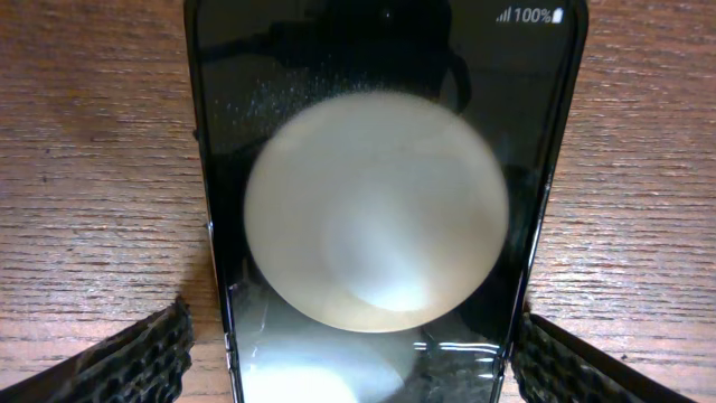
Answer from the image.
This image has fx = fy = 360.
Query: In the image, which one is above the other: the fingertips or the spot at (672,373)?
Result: the fingertips
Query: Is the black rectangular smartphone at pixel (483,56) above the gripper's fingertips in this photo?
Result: yes
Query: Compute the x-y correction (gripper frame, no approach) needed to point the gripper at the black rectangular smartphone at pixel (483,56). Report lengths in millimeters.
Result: 25 mm to the right, 67 mm up
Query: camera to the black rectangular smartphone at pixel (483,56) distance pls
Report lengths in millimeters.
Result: 71 mm
